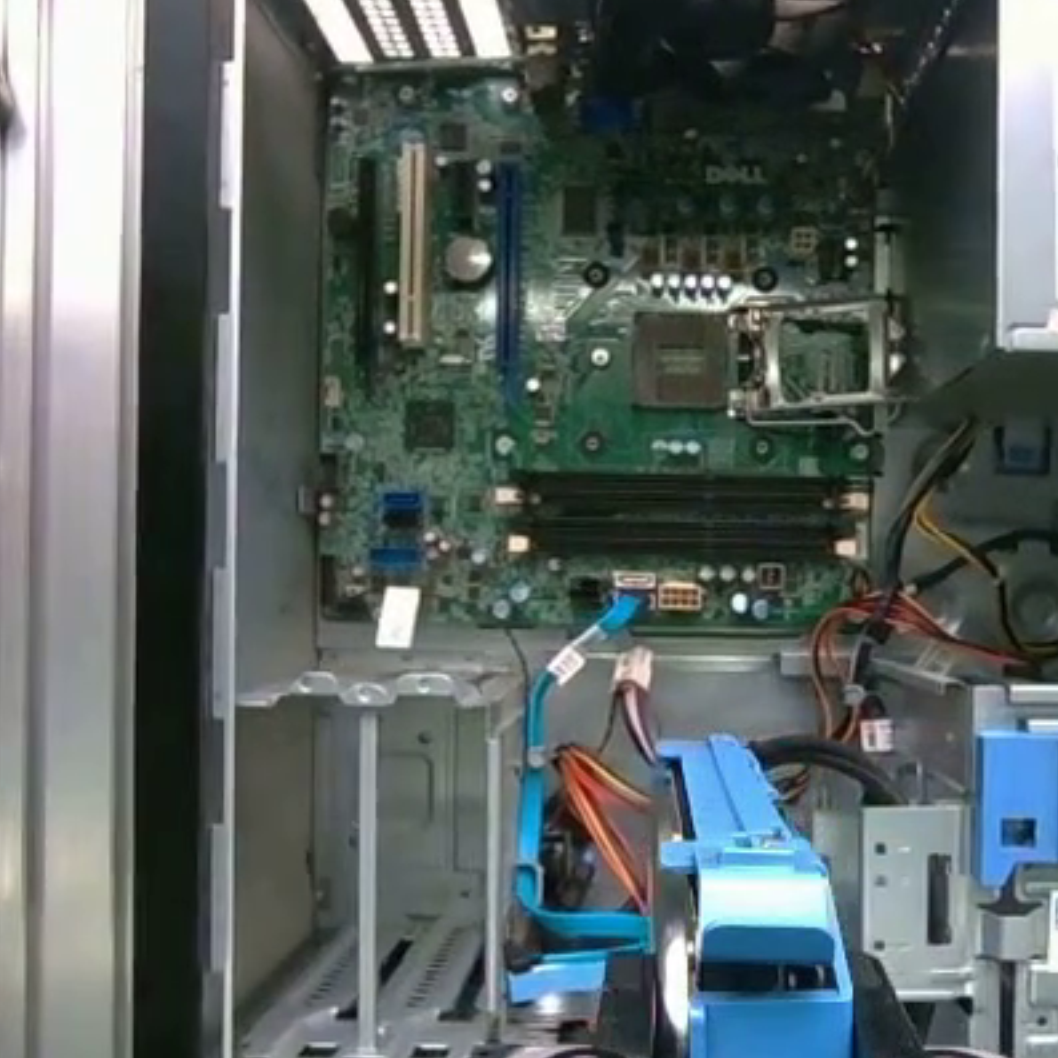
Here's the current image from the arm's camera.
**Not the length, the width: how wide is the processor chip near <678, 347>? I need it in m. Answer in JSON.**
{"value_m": 0.042}

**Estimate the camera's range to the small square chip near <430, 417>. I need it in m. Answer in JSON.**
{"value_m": 0.459}

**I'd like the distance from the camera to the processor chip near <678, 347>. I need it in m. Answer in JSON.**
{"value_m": 0.463}

